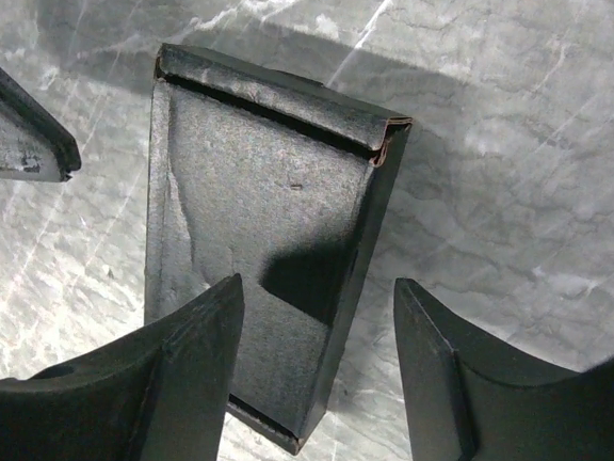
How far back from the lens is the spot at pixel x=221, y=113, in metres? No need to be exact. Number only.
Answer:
0.14
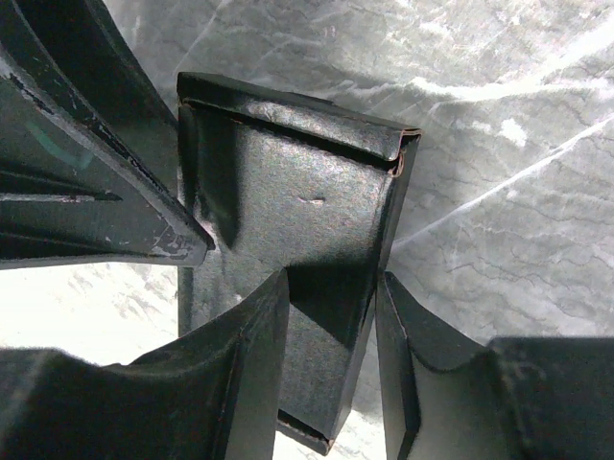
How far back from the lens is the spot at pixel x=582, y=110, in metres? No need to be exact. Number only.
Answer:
0.11
